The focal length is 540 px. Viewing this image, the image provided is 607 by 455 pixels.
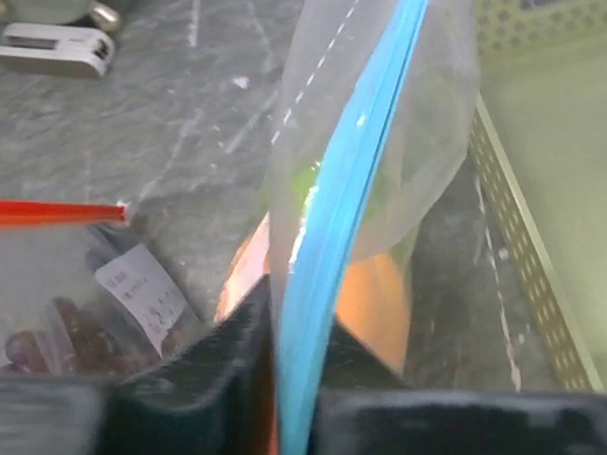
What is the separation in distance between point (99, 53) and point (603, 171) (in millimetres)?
431

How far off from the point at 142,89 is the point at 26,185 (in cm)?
12.9

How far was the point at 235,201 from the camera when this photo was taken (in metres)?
0.424

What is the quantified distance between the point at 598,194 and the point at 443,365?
16.7 centimetres

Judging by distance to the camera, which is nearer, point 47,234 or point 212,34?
point 47,234

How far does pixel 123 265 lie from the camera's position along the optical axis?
32.1cm

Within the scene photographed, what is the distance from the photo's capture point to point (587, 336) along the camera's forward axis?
0.346 meters

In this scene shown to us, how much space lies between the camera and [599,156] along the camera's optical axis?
15.34 inches

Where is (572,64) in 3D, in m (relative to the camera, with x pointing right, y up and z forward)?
(0.214, 0.130, 0.420)

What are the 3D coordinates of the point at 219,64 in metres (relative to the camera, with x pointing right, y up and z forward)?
(-0.075, 0.144, 0.476)

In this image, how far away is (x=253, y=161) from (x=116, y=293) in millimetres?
182

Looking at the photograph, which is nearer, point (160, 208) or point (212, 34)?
point (160, 208)

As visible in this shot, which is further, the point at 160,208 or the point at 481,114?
the point at 160,208

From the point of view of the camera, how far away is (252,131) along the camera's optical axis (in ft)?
1.459

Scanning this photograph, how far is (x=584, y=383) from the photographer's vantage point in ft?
0.907

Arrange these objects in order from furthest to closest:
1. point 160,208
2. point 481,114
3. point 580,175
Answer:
point 160,208 → point 580,175 → point 481,114

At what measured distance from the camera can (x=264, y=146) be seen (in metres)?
0.439

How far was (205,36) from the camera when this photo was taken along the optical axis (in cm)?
49.0

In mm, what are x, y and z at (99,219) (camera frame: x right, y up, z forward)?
(-131, 5, 345)

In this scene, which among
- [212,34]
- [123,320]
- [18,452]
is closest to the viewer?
[18,452]

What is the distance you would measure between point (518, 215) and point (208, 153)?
24.9cm

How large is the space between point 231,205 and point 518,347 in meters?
0.233

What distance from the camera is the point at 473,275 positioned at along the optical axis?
375 mm
